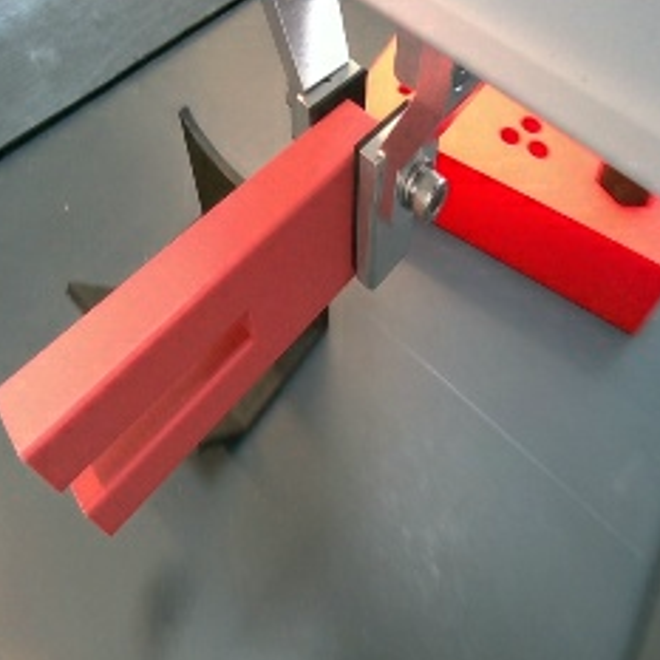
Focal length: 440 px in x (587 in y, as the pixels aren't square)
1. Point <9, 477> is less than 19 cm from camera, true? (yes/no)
No.
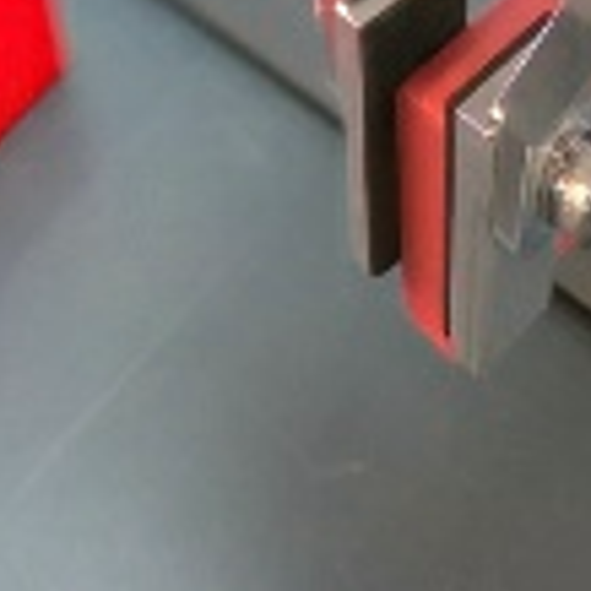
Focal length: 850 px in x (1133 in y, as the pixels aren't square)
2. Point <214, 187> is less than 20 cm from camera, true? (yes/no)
No.
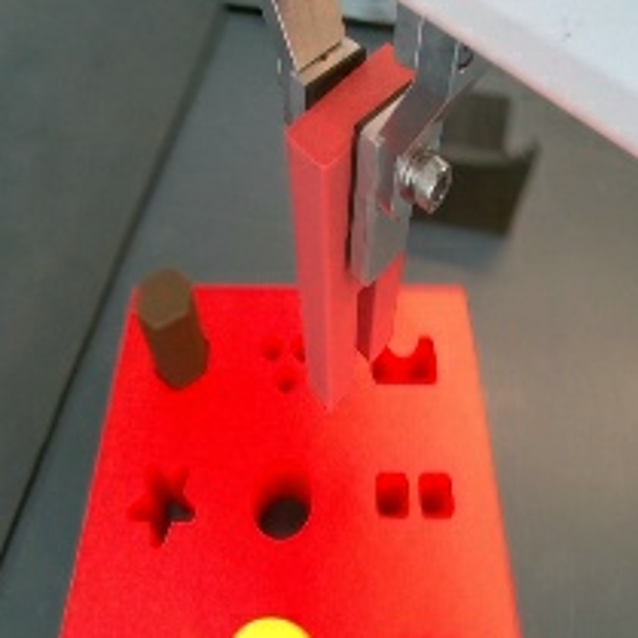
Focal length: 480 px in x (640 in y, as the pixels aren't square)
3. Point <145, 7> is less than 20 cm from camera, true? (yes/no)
No.
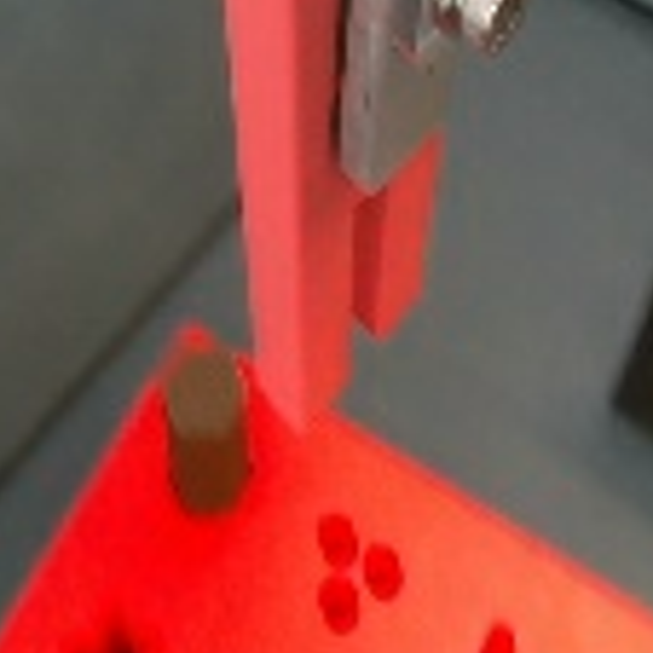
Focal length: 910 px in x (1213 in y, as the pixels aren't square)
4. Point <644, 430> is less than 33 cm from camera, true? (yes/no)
No.
